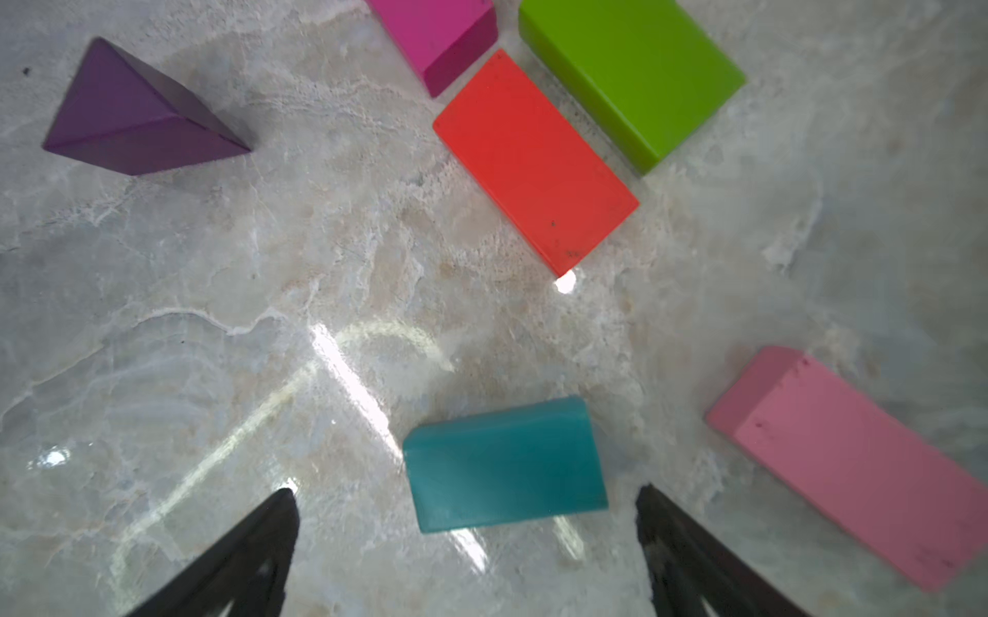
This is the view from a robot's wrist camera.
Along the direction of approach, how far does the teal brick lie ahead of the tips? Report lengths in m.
0.015 m
